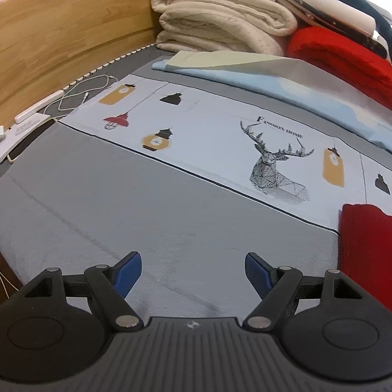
How far is it from the light blue sheet @ (290, 84) over to the red blanket @ (351, 63)? 258mm
what is distance between the spot at pixel (295, 256) and the spot at pixel (238, 259) 95mm
Is the light blue sheet @ (290, 84) at less than 460mm from the camera? Yes or no? no
Depth estimate for the spot at pixel (295, 256), please. 322mm
